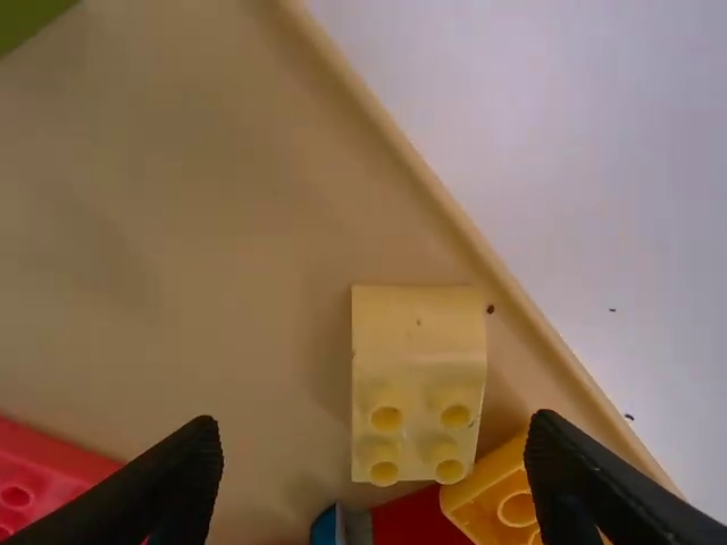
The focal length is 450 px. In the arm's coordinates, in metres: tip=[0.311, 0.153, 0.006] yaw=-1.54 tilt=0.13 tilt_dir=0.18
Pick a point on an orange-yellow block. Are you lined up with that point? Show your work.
Orange-yellow block: at (500, 500)
Spot straight below the gripper: (376, 402)
Error right in the image: about 0.033 m
Error up in the image: about -0.033 m
Image right, in the arm's axes = (cos(yaw), sin(yaw)) = (cos(-1.54), sin(-1.54)) = (0.031, -1.000)
Image up, in the arm's axes = (-sin(yaw), cos(yaw)) = (1.000, 0.031)
Move = error right * image right + error up * image up = 0.033 * (0.031, -1.000) + (-0.033) * (1.000, 0.031) = (-0.032, -0.034) m
Goal = tip + move = (0.311, 0.153) + (-0.032, -0.034) = (0.279, 0.119) m
Distance to move = sqrt((-0.032)^2 + (-0.034)^2) = 0.047 m
Lined up (within 0.02 m)? 0.047 >= 0.02, so no
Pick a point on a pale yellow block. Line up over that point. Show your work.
Pale yellow block: at (419, 387)
Spot straight below the gripper: (376, 402)
Error right in the image: about 0.010 m
Error up in the image: about 0.004 m
Image right, in the arm's axes = (cos(yaw), sin(yaw)) = (cos(-1.54), sin(-1.54)) = (0.031, -1.000)
Image up, in the arm's axes = (-sin(yaw), cos(yaw)) = (1.000, 0.031)
Move = error right * image right + error up * image up = 0.010 * (0.031, -1.000) + 0.004 * (1.000, 0.031) = (0.004, -0.010) m
Goal = tip + move = (0.311, 0.153) + (0.004, -0.010) = (0.315, 0.143) m
Distance to move = sqrt(0.004^2 + (-0.010)^2) = 0.011 m
Lined up to begin with (within 0.02 m)? 0.011 < 0.02, so yes
